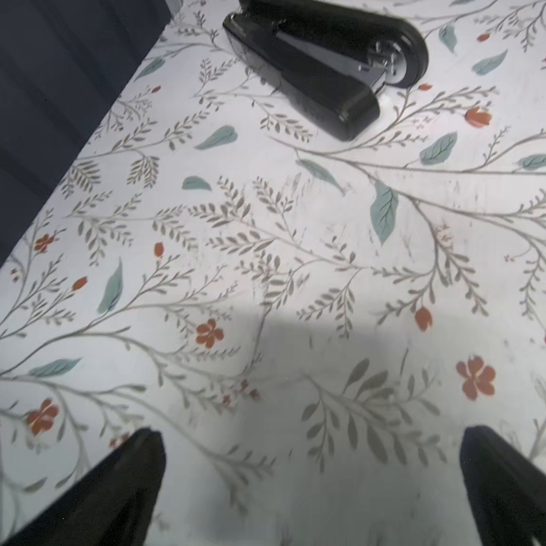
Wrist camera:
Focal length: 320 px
In the end effector's own frame, reaching the black stapler takes a move of 12mm right, 111mm up and 194mm forward.
